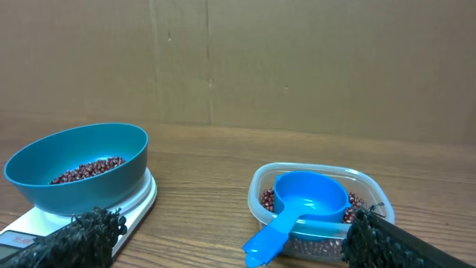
Hey, is the small blue scoop within 200 millimeters of your fingertips right now? True or false? -> false
Can you see if the blue bowl at (86,144) is left of the fingertips? True or false? -> true
How far across, left or right, is the scale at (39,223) from the jaws? -> left: 257 millimeters
Teleop check — nudging the hand 100 millimeters forward, would it still be short of the blue bowl at (86,144)? True or false? -> true
In the picture from the camera on the wrist, what's the up/down difference between the scale and the gripper's direction line? -> down: 165 millimeters
